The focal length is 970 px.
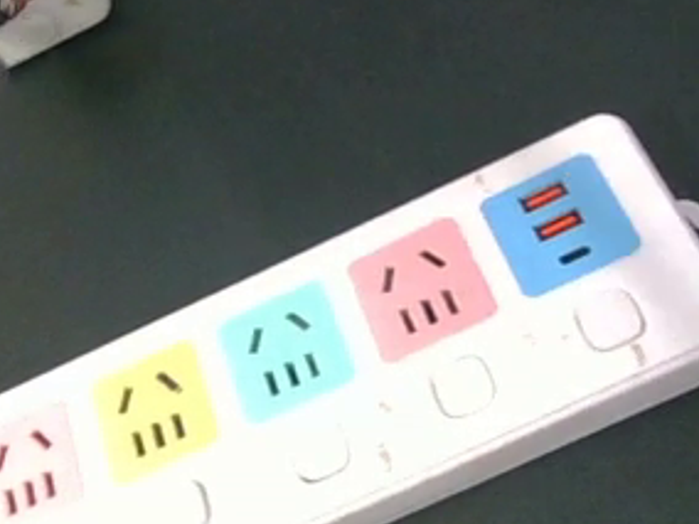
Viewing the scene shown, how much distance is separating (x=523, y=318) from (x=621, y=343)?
2.6cm

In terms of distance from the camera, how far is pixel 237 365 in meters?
0.273

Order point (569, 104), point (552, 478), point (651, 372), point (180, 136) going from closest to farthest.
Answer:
1. point (651, 372)
2. point (552, 478)
3. point (569, 104)
4. point (180, 136)

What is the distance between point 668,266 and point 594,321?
0.94 inches

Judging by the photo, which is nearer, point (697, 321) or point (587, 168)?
point (697, 321)

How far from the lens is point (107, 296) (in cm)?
33.2

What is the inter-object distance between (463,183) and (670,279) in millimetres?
64

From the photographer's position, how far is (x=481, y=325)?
0.257m

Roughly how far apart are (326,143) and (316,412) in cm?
10.9

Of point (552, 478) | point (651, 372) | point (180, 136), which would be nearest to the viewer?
point (651, 372)

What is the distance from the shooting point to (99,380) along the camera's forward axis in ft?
0.930

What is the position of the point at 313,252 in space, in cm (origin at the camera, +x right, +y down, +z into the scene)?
(-1.0, -0.3, 28.2)

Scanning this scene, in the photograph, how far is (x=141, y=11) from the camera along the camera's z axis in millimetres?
386

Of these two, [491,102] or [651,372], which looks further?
[491,102]

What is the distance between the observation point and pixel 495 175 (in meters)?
0.276

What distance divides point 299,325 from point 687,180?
0.125m

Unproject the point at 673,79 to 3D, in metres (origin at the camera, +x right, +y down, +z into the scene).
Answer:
(0.103, -0.058, 0.306)

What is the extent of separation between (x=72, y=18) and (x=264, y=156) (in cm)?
10.6

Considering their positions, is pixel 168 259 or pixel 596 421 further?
pixel 168 259

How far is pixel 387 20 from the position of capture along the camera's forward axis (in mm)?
348

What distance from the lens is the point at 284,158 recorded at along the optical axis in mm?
335

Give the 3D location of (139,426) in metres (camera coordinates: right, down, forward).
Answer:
(-0.060, 0.047, 0.273)

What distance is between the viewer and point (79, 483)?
0.270 metres
